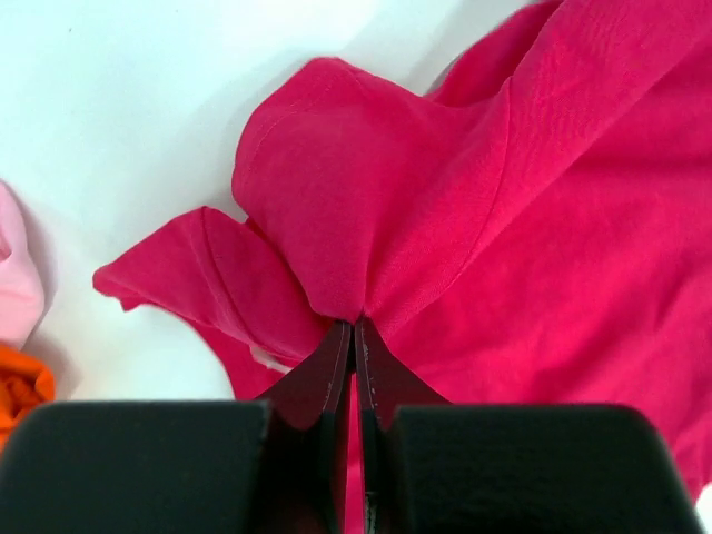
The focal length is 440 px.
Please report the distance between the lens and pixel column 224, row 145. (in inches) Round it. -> 10 in.
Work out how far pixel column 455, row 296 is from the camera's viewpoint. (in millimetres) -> 247 mm.
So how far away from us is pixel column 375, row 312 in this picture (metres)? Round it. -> 0.16 m.
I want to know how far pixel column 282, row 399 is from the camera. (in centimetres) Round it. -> 8 cm.
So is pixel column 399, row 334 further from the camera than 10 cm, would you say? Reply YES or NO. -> YES.
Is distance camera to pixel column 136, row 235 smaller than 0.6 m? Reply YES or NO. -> YES.
